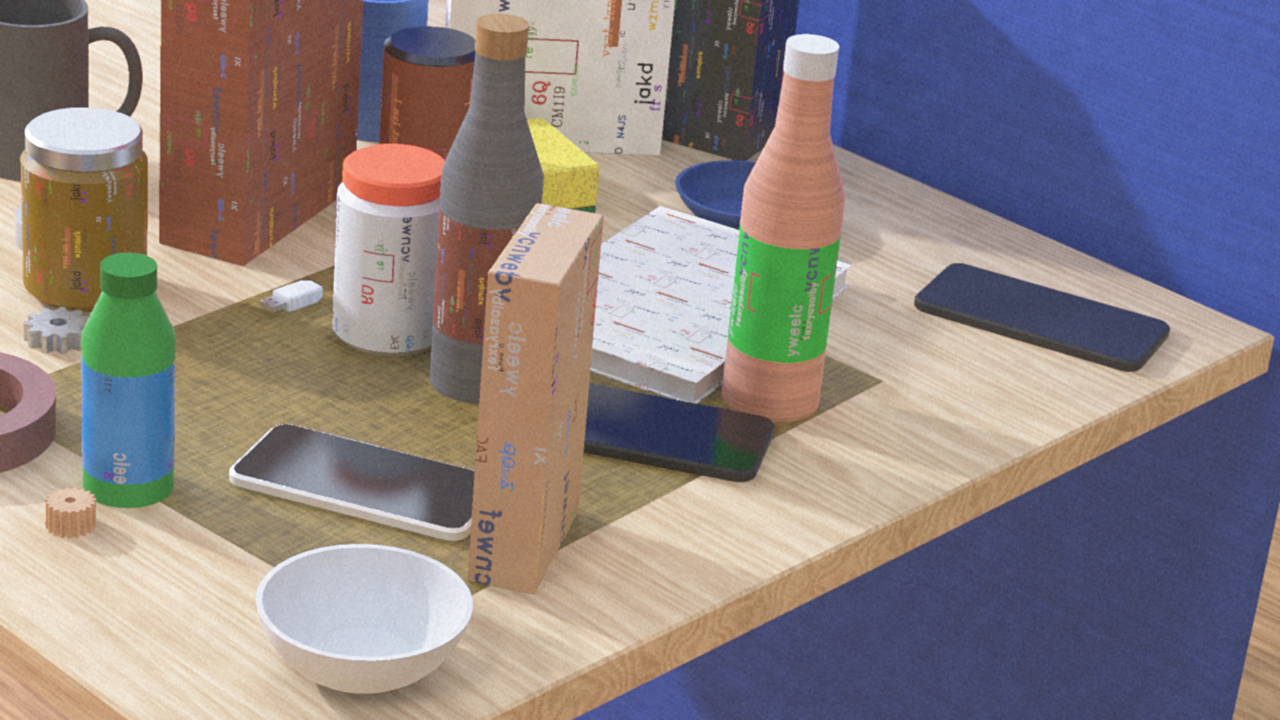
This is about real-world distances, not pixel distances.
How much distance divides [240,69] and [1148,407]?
610mm

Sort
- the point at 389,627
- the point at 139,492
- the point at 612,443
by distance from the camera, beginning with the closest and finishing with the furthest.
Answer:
the point at 389,627 → the point at 139,492 → the point at 612,443

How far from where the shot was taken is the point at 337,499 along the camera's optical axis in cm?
153.6

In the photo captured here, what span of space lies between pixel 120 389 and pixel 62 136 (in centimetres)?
26.5

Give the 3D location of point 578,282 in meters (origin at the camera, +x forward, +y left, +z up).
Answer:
(1.443, 0.032, 0.040)

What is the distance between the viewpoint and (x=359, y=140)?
6.585 ft

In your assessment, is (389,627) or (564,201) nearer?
(389,627)

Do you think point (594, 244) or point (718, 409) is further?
point (718, 409)

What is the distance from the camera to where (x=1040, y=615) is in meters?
2.089

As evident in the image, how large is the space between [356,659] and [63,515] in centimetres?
23.2

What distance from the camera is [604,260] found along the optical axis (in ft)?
5.979

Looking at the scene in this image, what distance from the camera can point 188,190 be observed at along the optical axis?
1.799 m

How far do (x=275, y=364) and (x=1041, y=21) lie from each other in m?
0.607

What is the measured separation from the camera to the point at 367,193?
1661mm

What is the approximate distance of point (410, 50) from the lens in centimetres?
183.8

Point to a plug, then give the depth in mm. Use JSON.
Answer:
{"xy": [293, 297], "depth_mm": 1750}

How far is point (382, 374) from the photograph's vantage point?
1689 millimetres

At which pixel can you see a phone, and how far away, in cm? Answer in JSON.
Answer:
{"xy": [675, 434], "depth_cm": 163.6}

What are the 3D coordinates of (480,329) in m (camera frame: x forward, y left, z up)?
(1.643, 0.094, 0.018)
